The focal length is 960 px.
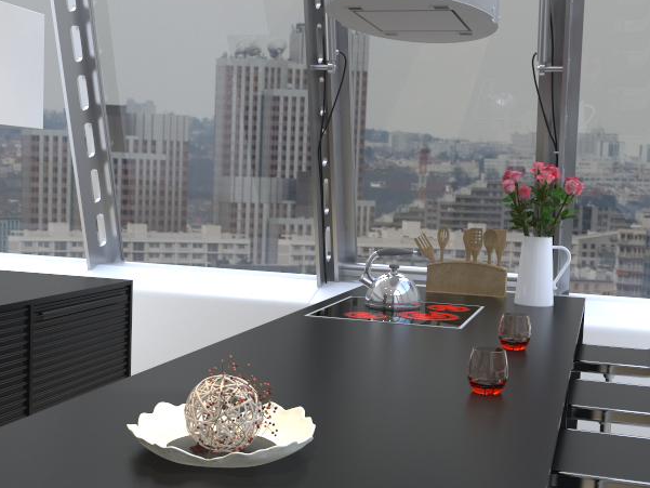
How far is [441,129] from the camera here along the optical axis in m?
5.45

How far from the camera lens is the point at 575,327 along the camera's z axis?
3413mm

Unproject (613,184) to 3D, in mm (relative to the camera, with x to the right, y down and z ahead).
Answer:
(1585, -326, 5277)

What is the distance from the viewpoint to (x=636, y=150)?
518 centimetres

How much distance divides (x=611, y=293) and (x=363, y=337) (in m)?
2.90

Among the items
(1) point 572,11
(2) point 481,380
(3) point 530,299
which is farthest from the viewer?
(1) point 572,11

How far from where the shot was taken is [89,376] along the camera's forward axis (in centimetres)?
401

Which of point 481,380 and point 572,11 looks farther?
point 572,11

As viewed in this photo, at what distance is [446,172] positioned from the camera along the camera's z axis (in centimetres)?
553

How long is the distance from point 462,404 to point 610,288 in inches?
141

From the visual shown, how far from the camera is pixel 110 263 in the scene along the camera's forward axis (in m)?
6.29

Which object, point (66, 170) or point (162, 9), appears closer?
point (162, 9)

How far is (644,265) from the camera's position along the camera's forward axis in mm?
5377

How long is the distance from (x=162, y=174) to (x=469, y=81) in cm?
202

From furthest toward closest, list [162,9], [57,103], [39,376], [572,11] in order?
1. [57,103]
2. [162,9]
3. [572,11]
4. [39,376]

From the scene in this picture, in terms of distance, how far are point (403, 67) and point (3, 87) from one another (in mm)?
2245

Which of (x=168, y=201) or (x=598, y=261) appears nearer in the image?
(x=598, y=261)

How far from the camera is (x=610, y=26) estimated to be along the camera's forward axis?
5.01m

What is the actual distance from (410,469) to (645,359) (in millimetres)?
2077

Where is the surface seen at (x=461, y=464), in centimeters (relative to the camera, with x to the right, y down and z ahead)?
(24, 39, 169)

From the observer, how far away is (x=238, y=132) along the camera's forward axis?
582cm

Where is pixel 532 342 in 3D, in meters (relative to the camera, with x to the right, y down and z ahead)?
(0.66, 0.31, 3.04)

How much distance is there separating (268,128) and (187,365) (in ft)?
11.3
